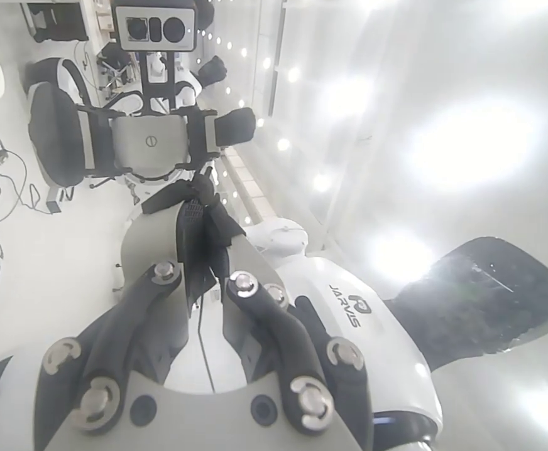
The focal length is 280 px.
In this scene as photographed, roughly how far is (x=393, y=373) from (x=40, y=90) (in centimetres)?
48.2

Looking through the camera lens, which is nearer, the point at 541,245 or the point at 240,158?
the point at 541,245

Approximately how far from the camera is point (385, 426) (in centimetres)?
40.8

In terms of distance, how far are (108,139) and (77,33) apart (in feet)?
10.821

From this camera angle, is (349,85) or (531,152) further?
(349,85)

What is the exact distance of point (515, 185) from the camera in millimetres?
3623

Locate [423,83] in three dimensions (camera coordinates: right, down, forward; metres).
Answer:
(1.809, -1.838, 4.020)

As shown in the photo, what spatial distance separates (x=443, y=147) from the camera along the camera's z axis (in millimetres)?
4034

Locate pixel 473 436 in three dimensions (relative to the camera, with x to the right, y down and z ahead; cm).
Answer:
(265.0, 294.4, 488.2)

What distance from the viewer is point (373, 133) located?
15.453 feet

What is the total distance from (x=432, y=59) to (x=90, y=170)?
15.392 feet

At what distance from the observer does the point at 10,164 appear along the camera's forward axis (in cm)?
139.6

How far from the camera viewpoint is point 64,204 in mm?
2149

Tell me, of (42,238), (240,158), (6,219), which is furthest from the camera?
(240,158)

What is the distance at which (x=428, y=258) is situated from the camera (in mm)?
4503

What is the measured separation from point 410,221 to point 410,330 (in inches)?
170.29

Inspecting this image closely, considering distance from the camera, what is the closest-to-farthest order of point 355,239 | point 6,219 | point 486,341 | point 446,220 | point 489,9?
point 486,341 < point 6,219 < point 489,9 < point 446,220 < point 355,239

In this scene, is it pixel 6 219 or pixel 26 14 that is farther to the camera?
pixel 26 14

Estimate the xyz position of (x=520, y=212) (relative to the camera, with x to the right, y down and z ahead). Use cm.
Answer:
(248.1, -17.1, 365.0)

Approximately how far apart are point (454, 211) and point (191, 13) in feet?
14.748

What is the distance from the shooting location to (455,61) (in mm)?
3726

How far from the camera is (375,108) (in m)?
4.588

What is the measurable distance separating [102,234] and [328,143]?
13.582 ft
